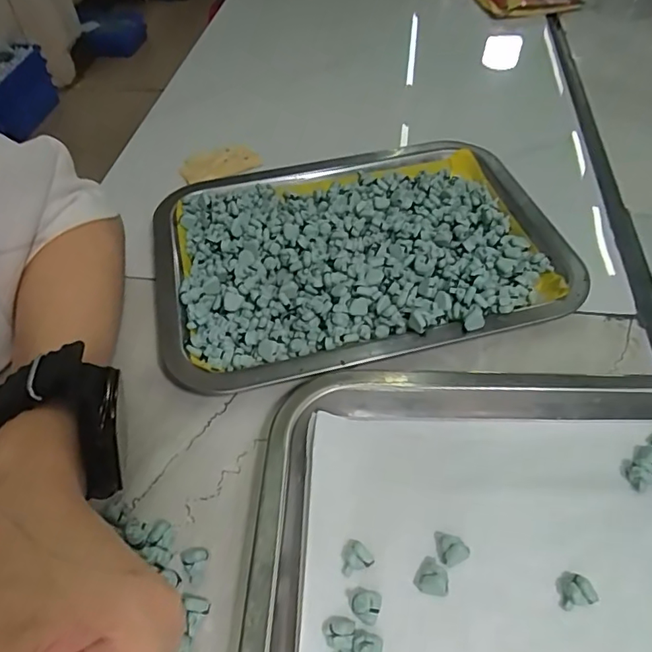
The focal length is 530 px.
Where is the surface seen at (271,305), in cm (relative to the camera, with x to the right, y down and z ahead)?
(-3.4, -1.3, 33.2)

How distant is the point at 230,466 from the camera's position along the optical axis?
0.906 ft

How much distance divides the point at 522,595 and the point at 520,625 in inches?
0.49

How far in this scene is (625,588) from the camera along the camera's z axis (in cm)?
23.3

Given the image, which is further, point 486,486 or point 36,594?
point 486,486

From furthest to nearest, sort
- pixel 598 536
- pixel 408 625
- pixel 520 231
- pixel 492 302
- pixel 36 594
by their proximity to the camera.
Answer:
pixel 520 231, pixel 492 302, pixel 598 536, pixel 408 625, pixel 36 594

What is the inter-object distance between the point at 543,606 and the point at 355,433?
0.113m

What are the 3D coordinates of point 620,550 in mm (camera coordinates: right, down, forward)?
(136, 103, 243)

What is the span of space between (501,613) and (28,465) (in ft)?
0.653

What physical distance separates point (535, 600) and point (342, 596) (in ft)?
0.277

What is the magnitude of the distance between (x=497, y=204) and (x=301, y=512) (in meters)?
0.272

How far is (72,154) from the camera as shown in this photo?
0.325 metres

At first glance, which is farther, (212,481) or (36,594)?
(212,481)

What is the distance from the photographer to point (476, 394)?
0.929ft

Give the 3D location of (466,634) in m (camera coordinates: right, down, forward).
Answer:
(0.059, 0.129, 0.222)

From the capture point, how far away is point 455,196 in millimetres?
391

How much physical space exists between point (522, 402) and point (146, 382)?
21.4cm

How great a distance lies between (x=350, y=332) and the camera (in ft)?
1.040

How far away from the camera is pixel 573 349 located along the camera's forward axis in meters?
0.324

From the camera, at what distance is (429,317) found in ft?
1.019

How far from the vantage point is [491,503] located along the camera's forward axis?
0.258m

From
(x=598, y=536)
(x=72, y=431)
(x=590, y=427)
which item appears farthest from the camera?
(x=590, y=427)
